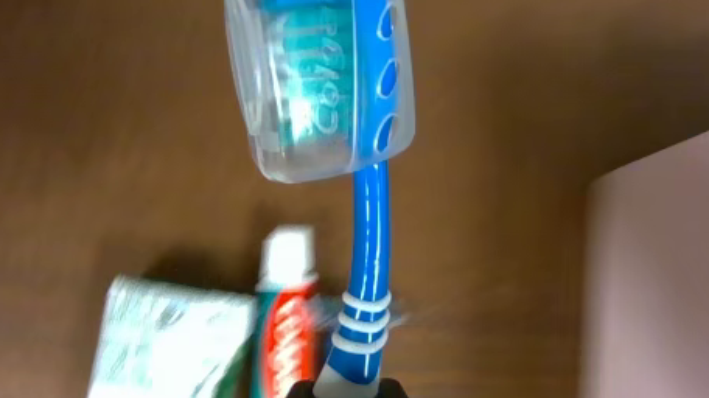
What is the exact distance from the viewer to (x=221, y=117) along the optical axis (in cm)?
24.4

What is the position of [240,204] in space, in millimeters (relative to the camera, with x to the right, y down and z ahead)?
(-53, 3, 235)

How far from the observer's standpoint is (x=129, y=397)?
0.187 metres

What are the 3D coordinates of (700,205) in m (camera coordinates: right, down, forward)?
(0.119, 0.002, 0.172)

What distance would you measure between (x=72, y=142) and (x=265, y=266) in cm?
11.3

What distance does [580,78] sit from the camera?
0.258 meters

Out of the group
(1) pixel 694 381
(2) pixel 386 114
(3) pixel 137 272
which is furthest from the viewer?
(3) pixel 137 272

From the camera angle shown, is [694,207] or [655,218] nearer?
[694,207]

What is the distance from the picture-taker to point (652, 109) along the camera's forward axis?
10.12 inches

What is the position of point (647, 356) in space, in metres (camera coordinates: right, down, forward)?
(0.112, 0.060, 0.188)

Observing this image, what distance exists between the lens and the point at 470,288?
0.233 m

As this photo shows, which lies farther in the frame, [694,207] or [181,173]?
[181,173]

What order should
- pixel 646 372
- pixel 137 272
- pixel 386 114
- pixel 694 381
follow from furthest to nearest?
pixel 137 272, pixel 646 372, pixel 694 381, pixel 386 114

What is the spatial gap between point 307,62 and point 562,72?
21.5 cm

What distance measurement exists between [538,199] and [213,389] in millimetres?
170

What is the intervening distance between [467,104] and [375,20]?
0.181 m

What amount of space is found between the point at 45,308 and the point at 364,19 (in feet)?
0.700

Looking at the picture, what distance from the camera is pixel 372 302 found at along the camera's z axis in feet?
0.277

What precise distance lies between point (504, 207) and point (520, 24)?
0.096 m

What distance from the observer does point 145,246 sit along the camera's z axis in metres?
0.229

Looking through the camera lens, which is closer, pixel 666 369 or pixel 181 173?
pixel 666 369

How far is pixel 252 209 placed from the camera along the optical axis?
235 millimetres

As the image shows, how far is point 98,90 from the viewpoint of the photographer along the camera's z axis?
0.243 metres
